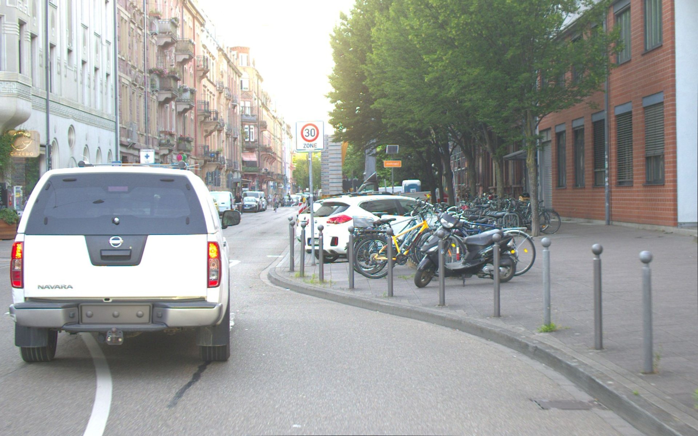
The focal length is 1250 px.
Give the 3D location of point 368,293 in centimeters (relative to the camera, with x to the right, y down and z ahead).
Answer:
(31, 116, 1806)

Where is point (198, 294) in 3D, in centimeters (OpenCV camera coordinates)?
(-120, 65, 1005)

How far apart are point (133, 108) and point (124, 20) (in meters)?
4.54

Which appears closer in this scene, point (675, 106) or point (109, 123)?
point (675, 106)

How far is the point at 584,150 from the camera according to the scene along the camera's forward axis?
46890mm

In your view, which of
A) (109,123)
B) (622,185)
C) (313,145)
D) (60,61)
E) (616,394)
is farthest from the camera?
(109,123)

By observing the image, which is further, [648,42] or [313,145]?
[648,42]

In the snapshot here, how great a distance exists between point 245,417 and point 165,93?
6788 centimetres

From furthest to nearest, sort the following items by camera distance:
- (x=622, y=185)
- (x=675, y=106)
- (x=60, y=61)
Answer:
(x=60, y=61)
(x=622, y=185)
(x=675, y=106)

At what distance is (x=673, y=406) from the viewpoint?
848cm

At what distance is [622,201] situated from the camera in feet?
132

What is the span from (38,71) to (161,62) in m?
32.7

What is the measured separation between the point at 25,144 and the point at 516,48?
16.7 metres

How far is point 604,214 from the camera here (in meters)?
43.4

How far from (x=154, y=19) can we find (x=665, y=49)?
42.9 m

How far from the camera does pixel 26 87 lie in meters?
40.4

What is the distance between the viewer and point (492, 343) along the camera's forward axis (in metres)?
13.2

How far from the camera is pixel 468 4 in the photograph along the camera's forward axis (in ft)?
110

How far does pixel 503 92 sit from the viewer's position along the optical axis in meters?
34.0

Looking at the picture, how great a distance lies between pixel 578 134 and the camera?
47.8m

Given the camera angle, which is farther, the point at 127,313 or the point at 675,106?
the point at 675,106

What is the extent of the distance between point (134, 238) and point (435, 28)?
26013mm

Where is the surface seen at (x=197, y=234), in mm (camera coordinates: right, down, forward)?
(-1206, 166, 10076)
